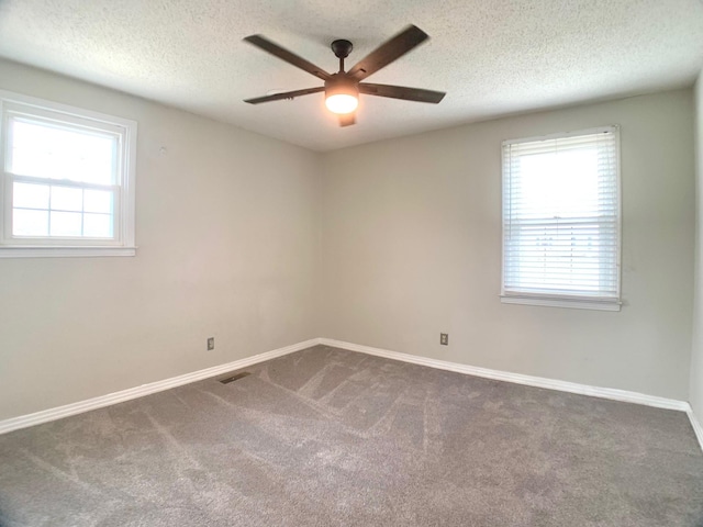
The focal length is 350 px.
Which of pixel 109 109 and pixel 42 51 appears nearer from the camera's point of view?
pixel 42 51

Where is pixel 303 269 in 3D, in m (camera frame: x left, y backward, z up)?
(0.61, -4.46, -0.08)

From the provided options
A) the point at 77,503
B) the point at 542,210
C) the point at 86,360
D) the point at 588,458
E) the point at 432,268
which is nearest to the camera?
the point at 77,503

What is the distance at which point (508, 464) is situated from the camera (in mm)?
2002

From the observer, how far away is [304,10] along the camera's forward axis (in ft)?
6.11

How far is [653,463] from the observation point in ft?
6.62

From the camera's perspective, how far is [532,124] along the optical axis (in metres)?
3.24

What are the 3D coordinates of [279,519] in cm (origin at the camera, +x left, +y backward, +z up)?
(33, -158, -116)

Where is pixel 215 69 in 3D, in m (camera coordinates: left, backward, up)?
(0.96, -2.48, 1.37)

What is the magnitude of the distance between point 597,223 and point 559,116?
1003 mm

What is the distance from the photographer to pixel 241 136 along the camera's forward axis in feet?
12.2

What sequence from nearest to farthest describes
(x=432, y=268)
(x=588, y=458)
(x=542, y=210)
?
(x=588, y=458)
(x=542, y=210)
(x=432, y=268)

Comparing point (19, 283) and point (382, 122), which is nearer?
point (19, 283)

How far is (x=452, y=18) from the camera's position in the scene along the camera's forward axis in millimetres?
1924

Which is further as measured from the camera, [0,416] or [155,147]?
[155,147]

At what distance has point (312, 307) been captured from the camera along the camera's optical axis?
15.0ft

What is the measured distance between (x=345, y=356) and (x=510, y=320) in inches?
72.2

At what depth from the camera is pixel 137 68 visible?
8.05 ft

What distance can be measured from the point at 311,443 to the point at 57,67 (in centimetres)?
310

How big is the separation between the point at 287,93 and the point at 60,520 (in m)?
2.41

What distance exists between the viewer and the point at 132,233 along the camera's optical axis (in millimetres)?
2920

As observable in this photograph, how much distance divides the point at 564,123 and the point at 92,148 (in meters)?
3.96

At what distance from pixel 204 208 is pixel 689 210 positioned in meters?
4.06
